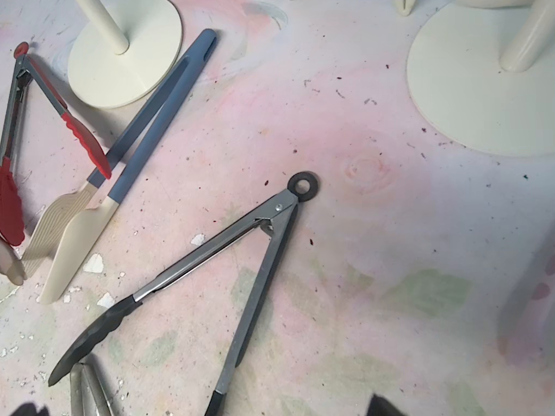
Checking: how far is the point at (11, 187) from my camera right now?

approximately 33.4cm

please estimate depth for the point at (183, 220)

approximately 31.5cm

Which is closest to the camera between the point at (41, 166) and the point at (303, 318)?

the point at (303, 318)

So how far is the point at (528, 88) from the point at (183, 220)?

approximately 27.3cm

